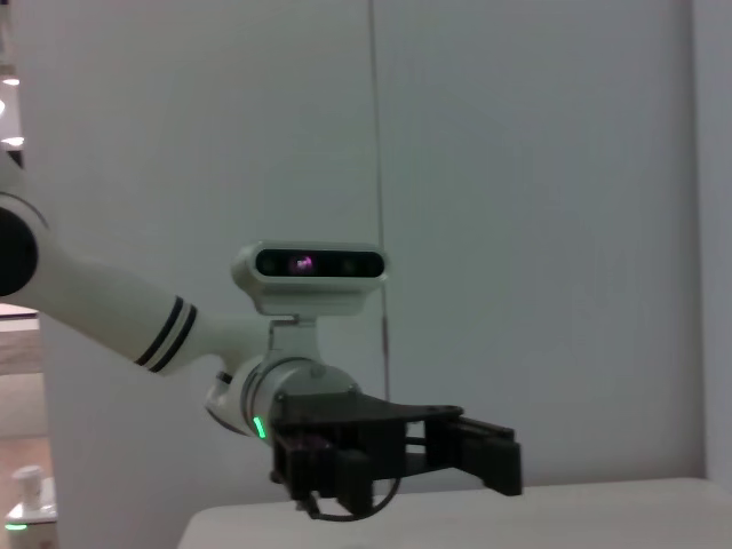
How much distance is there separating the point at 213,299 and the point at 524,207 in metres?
0.37

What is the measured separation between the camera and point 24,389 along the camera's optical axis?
4.21 metres

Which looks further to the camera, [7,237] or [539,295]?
[539,295]

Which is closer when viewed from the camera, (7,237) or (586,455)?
(7,237)

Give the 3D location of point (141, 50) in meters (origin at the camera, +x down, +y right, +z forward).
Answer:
(-0.244, -0.250, 0.752)

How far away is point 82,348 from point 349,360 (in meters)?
0.30

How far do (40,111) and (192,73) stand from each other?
0.17 metres

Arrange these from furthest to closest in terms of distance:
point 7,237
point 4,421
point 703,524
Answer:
point 4,421 → point 703,524 → point 7,237

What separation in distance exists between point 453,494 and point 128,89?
0.57 meters

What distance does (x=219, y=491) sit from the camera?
0.79 metres

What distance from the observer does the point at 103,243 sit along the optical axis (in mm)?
764

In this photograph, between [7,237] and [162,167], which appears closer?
[7,237]

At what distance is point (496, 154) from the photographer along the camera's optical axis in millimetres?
781

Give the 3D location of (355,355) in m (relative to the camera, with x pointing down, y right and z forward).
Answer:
(0.089, -0.021, 0.789)

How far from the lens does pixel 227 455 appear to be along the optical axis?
2.591ft

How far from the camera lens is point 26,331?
15.621 ft

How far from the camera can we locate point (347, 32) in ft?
2.50

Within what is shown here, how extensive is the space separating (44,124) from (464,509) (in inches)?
23.92

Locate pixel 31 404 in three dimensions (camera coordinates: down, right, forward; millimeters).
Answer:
(736, -1986, 4059)

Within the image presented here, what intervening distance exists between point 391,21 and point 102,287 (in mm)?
490

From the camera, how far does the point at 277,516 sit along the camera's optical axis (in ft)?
2.41

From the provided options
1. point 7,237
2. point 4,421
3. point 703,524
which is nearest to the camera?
point 7,237

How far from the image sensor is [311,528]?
0.70 metres
